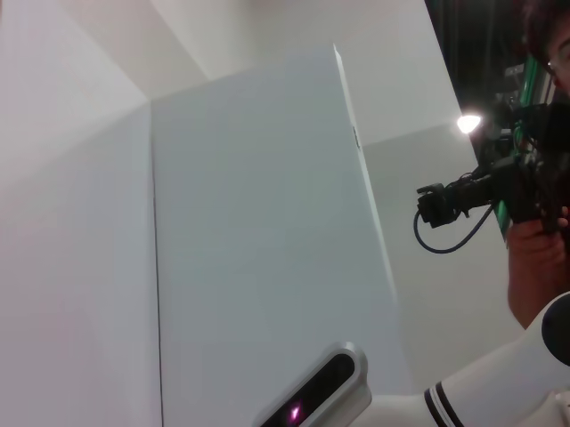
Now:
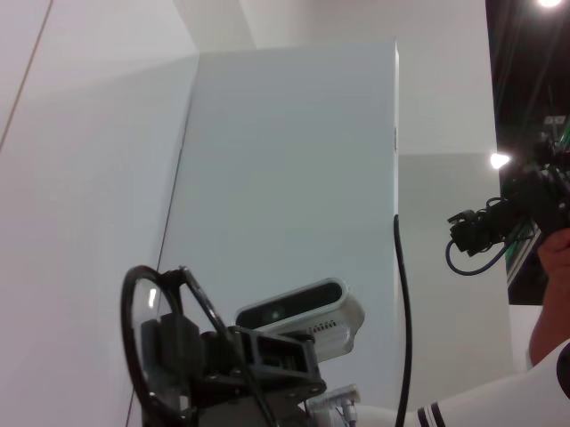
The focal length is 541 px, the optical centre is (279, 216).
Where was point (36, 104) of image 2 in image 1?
out of view
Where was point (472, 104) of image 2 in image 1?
[427, 79]
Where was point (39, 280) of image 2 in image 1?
[43, 363]
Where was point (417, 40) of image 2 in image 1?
[359, 30]
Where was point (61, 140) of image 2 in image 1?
[32, 222]
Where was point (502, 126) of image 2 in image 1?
[465, 89]
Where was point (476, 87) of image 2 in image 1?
[426, 62]
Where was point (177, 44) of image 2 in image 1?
[125, 98]
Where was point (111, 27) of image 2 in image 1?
[56, 101]
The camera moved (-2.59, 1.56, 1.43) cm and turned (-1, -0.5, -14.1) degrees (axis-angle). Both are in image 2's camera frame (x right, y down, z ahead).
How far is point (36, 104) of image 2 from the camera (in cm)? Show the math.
Match in image 1: out of view, so can't triangulate
Depth ≈ 61.7 cm
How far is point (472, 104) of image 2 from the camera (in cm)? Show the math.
Match in image 1: (427, 79)
Lens distortion: small
Corrected for the turn = (427, 79) rotated by (1, 0.5, 14.1) degrees = (463, 110)
Parallax in x = 463 - 472 = -9 px, too small to triangulate
Depth ≈ 192.2 cm
